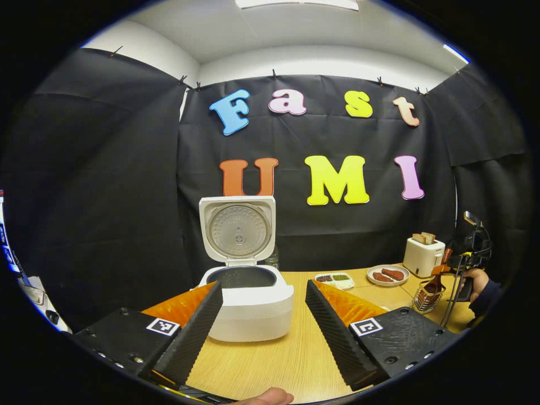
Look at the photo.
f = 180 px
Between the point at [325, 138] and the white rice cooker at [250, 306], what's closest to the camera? white rice cooker at [250, 306]
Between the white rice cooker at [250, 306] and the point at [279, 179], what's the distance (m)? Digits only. 0.718
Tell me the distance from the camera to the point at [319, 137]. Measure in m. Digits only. 0.884
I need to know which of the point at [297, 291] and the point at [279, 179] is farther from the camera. point at [279, 179]
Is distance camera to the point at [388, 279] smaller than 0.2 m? No
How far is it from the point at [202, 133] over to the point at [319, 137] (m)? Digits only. 0.673
